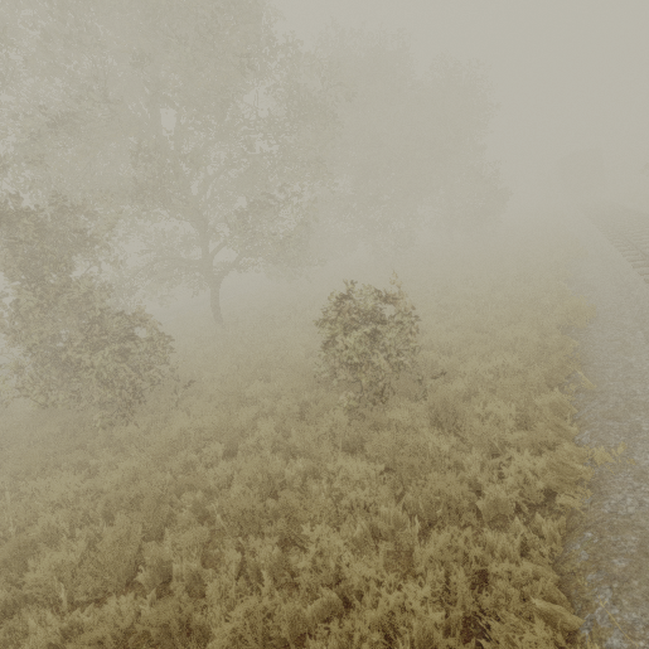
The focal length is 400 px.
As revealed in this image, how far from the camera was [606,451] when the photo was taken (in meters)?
4.91

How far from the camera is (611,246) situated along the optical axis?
622 inches

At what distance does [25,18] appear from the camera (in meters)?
12.7

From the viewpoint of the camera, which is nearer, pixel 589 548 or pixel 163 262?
pixel 589 548

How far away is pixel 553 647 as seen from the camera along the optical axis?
317cm

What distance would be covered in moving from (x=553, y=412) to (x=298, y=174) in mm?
12235

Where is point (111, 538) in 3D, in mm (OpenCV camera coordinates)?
(-2582, 2582, 4956)

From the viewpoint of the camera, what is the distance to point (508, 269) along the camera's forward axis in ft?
54.7

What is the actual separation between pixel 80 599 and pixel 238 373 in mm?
6488

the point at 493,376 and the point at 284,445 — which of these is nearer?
the point at 284,445

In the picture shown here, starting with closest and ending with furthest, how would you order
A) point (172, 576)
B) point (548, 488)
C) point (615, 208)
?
1. point (548, 488)
2. point (172, 576)
3. point (615, 208)

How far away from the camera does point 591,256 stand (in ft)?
50.8

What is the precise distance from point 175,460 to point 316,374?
3.28m

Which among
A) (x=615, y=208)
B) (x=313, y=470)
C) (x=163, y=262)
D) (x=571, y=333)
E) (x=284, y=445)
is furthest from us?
(x=615, y=208)

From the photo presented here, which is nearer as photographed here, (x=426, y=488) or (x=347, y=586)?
(x=347, y=586)

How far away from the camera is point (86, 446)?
31.1ft

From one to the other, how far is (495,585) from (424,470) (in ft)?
5.67

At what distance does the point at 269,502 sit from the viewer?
5.73m

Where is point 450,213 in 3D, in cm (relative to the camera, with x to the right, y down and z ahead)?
(901, -800, 2871)

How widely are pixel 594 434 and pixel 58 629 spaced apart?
6.62 meters

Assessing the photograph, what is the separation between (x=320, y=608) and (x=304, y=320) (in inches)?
473

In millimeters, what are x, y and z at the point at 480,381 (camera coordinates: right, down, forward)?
(2970, 1062, 7774)

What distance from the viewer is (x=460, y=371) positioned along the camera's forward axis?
8.27 meters
